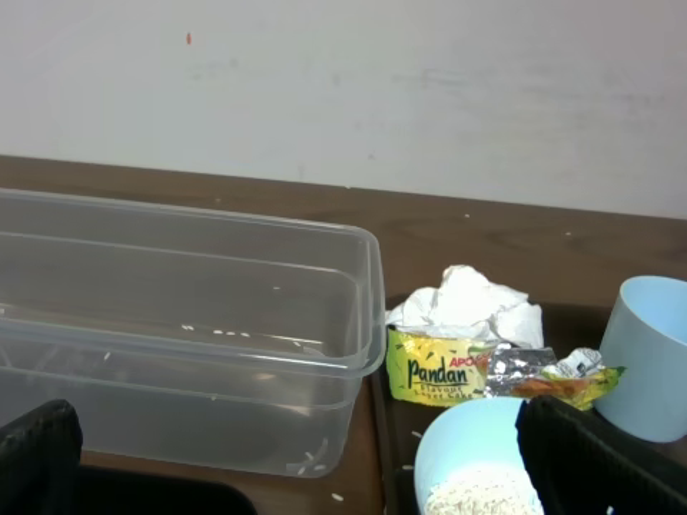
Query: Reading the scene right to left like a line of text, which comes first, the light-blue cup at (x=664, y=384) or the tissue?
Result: the light-blue cup
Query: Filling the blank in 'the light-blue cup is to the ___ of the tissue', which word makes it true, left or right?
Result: right
